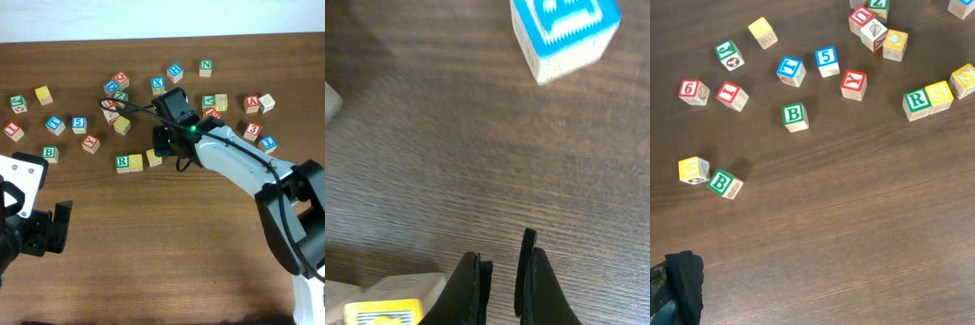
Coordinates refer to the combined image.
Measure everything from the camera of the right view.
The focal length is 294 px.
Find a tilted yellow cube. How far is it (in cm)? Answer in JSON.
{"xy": [967, 80], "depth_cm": 39.4}
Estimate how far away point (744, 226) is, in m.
0.416
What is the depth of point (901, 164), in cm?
41.0
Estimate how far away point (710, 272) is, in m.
0.406
